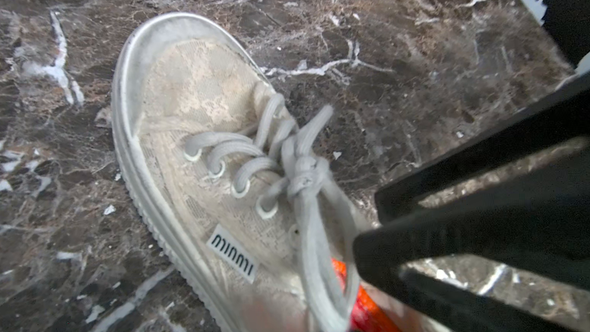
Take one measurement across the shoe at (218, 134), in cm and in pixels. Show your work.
Real span ≈ 16.2 cm
Opposite edges: (146, 22), (345, 331)
Apparent span = sqrt((345 - 146)^2 + (331 - 22)^2) = 368 px
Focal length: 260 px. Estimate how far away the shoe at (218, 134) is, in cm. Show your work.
Distance from the camera = focal length * real span / apparent span = 260 * 16.2 / 368 = 11.4 cm
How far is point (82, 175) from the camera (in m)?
0.150
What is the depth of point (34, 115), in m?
0.152
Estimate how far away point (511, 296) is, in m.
0.216
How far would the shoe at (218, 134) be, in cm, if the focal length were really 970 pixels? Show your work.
Distance from the camera = focal length * real span / apparent span = 970 * 16.2 / 368 = 42.7 cm
